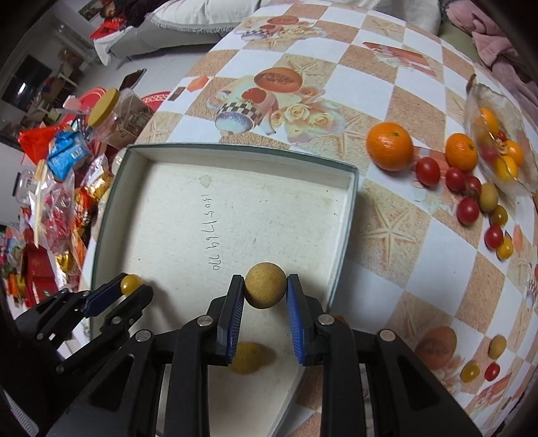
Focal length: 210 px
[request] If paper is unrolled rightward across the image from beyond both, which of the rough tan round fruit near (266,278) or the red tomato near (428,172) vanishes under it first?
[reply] The rough tan round fruit
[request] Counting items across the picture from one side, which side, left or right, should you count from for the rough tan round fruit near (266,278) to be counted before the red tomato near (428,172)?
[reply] Left
